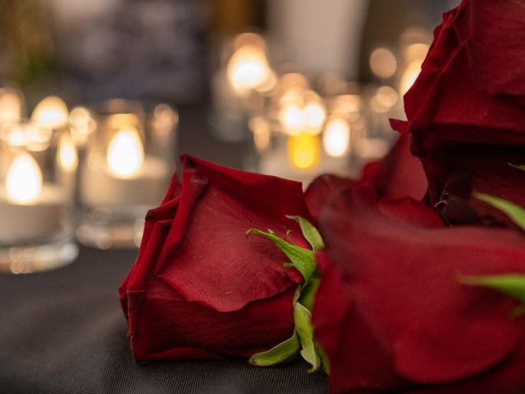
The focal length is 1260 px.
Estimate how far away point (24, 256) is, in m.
0.498
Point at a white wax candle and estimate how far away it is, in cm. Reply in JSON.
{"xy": [125, 186], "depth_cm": 54.3}
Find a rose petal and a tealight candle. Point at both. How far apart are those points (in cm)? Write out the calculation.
Rose petal: at (223, 240), depth ≈ 36.8 cm
Tealight candle: at (23, 200), depth ≈ 50.0 cm
Difference in the image plane ≈ 7.6 cm
Depth difference = 50.0 − 36.8 = 13.2 cm
Total distance = √(difference in the image plane² + depth difference²) = √(7.6² + 13.2²) = 15.2 cm
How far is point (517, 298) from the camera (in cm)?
31.9
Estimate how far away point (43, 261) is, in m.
0.499
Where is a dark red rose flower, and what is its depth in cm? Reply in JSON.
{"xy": [422, 313], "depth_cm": 32.0}
